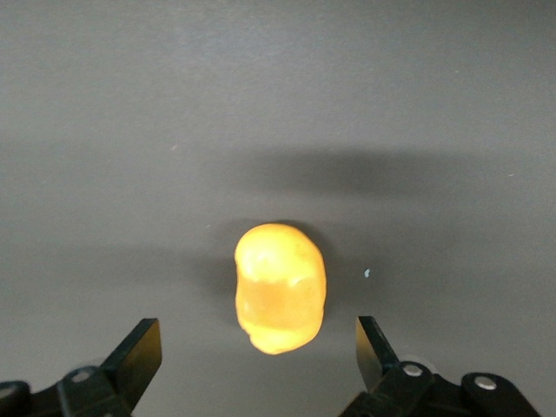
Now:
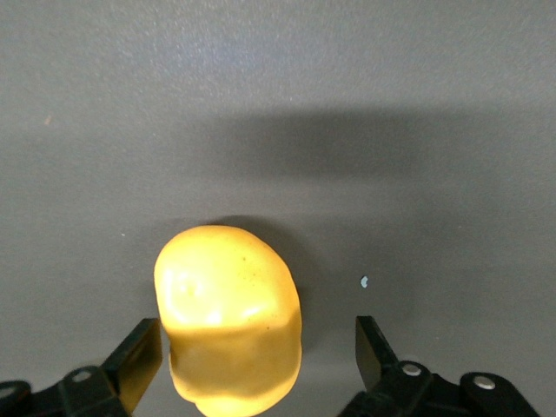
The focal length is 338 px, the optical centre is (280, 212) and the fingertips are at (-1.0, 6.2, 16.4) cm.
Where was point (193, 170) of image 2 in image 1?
[261, 188]
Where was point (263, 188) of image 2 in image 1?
[307, 202]
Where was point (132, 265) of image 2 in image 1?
[212, 247]
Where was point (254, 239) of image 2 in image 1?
[302, 234]
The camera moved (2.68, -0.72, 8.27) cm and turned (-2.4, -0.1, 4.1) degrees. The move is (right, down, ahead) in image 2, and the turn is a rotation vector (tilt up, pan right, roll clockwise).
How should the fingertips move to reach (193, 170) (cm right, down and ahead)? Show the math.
Match in image 1: (261, 188)
Lens distortion: small
With the camera's turn undone = (261, 188) rotated by (2.4, 0.1, -4.1) degrees = (259, 175)
Shift in x = 259 - 193 = 66 px
Pixels from centre = 259 - 280 = -21 px
Depth = (focal length * move right - pixels from centre * move ahead) / shift = (338 * 2.68 - (-21) * 8.27) / 66 = (905.84 - (-173.67)) / 66 = 1079.51 / 66 = 16.4 cm
Right of the camera = (x - centre x) * depth / focal length = (193 - 280) * 16.4 / 338 = -4.2 cm
Down from the camera = (y - centre y) * depth / focal length = (170 - 212) * 16.4 / 338 = -2.0 cm
Offset = (right, down, depth) - fingertips = (-4.2, -2.0, 16.4) - (-1.0, 6.2, 16.4) = (-3.2, -8.2, 0.0) cm
Would the fingertips close on that exact spot? no
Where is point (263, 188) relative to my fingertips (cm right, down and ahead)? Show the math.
Match in image 1: (307, 202)
Lens distortion: small
With the camera's turn undone = (307, 202) rotated by (2.4, 0.1, -4.1) degrees = (306, 186)
Shift in x = 306 - 263 = 43 px
Pixels from centre = 306 - 280 = 26 px
Depth = (focal length * move right - pixels from centre * move ahead) / shift = (338 * 2.68 - 26 * 8.27) / 43 = (905.84 - 215.02) / 43 = 690.82 / 43 = 16.1 cm
Right of the camera = (x - centre x) * depth / focal length = (263 - 280) * 16.1 / 338 = -0.8 cm
Down from the camera = (y - centre y) * depth / focal length = (188 - 212) * 16.1 / 338 = -1.1 cm
Offset = (right, down, depth) - fingertips = (-0.8, -1.1, 16.1) - (-1.0, 6.2, 16.4) = (0.2, -7.3, -0.3) cm
Would the fingertips close on that exact spot? no
